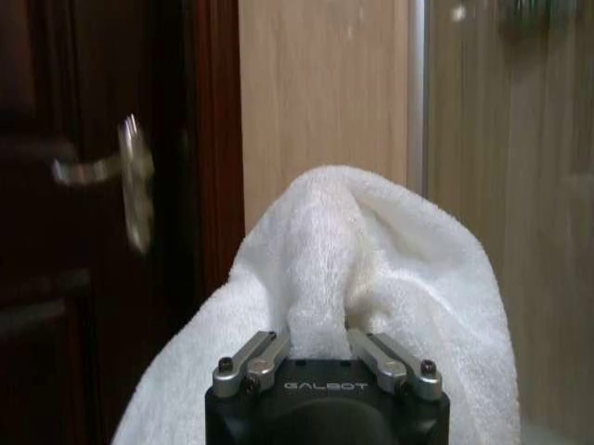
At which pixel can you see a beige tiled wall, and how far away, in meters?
(316, 83), 0.576 meters

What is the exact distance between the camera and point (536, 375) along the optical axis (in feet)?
2.017

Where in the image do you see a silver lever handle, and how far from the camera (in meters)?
[125,177], 0.469 meters

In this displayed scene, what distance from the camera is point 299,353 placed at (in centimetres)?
15.7

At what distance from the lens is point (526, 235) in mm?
614

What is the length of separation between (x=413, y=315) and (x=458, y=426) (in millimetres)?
44

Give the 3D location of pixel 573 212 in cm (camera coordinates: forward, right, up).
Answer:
(55.9, 51.0, 1.9)

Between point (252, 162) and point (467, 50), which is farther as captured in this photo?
point (467, 50)

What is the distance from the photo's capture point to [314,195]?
19.9 cm

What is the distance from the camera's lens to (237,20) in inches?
17.53

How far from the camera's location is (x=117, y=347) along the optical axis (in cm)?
47.8

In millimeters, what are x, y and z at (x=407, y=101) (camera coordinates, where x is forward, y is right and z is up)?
(767, 275, 240)

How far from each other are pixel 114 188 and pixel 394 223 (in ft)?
1.442

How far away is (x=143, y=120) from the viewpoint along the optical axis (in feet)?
1.570

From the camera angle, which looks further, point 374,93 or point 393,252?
point 374,93

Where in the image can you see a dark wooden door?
(56, 279)

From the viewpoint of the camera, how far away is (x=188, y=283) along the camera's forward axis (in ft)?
1.734

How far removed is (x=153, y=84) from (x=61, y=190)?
177 millimetres

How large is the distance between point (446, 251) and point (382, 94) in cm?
58.5

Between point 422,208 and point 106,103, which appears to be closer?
point 422,208
